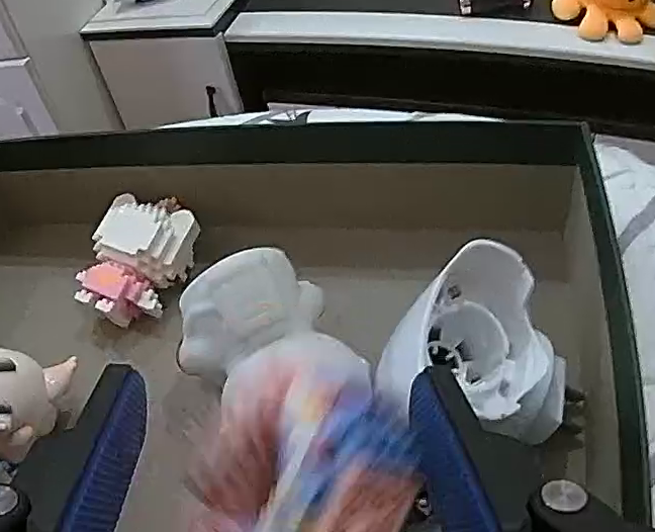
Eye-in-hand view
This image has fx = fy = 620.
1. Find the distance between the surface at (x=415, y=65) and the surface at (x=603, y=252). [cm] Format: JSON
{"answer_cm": 84.8}
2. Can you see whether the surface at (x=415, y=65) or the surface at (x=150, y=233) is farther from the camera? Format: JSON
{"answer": "surface at (x=415, y=65)"}
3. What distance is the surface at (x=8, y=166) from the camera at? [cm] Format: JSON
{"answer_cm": 26.3}
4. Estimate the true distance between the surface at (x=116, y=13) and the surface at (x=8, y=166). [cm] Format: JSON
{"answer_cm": 96.2}
